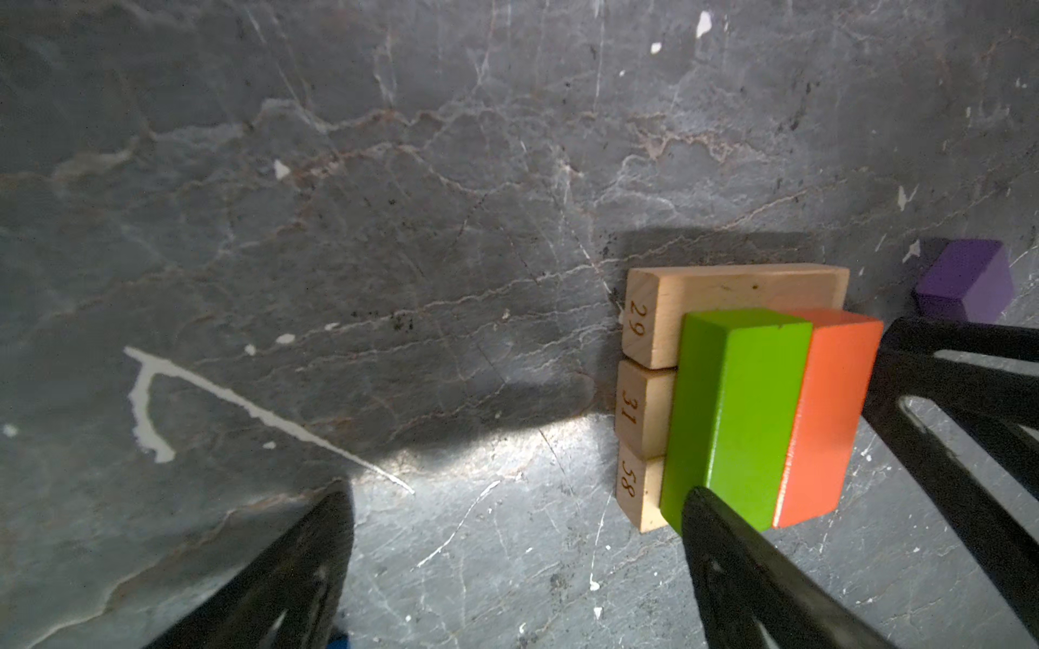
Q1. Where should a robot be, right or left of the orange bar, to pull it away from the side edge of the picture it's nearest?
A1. Left.

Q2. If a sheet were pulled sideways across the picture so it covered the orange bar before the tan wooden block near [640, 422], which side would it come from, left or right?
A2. Right.

